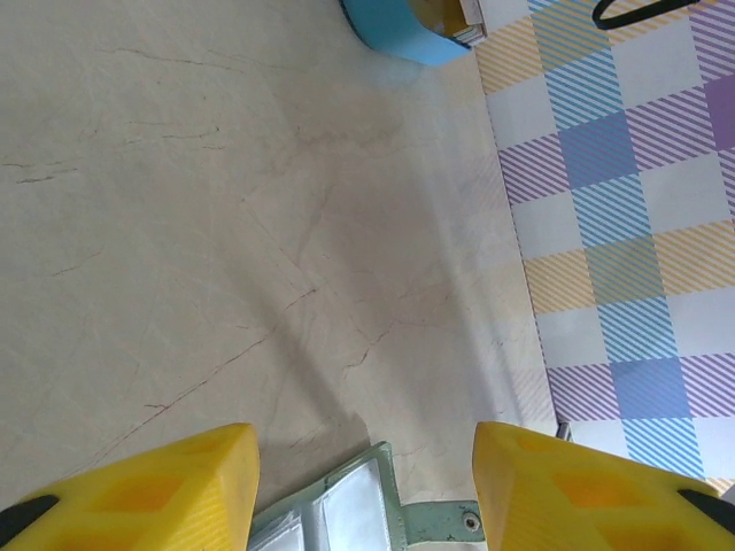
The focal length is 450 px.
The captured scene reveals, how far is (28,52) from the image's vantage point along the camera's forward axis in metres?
0.134

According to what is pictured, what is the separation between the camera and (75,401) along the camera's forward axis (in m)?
0.128

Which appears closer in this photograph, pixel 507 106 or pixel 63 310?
pixel 63 310

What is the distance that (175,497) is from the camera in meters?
0.063

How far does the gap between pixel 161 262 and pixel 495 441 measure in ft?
0.422

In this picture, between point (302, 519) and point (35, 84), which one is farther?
point (302, 519)

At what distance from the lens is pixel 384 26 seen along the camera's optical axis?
31.4 cm

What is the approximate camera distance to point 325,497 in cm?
19.4

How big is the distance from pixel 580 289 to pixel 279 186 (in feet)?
1.943

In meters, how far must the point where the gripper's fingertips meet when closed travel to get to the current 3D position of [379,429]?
0.172

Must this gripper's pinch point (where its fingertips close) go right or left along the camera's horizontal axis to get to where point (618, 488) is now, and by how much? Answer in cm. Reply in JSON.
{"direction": "right", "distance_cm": 3.8}

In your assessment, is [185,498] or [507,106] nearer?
[185,498]

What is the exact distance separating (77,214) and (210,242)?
0.050 metres

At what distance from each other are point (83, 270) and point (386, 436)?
18.5cm

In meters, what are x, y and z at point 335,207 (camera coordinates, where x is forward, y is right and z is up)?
(0.261, -0.014, 0.040)

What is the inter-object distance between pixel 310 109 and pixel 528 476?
0.771 feet

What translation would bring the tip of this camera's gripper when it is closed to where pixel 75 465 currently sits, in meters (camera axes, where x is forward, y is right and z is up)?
(0.032, -0.081, -0.018)

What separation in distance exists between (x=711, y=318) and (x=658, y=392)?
12.6 centimetres

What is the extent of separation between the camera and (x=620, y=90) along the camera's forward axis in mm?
621

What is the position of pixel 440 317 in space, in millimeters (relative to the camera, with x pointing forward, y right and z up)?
(359, 63, -32)

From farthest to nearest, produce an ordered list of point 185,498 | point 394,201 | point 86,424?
point 394,201
point 86,424
point 185,498

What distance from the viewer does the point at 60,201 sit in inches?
5.29

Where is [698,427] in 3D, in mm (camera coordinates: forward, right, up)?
(626, 474, -211)

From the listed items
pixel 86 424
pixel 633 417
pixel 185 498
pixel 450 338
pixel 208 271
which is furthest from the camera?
pixel 633 417

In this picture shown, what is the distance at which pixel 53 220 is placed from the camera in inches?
5.19

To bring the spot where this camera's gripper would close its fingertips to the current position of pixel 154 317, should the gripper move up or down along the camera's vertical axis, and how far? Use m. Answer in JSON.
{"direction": "up", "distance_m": 0.021}

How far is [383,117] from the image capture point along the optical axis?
339 mm
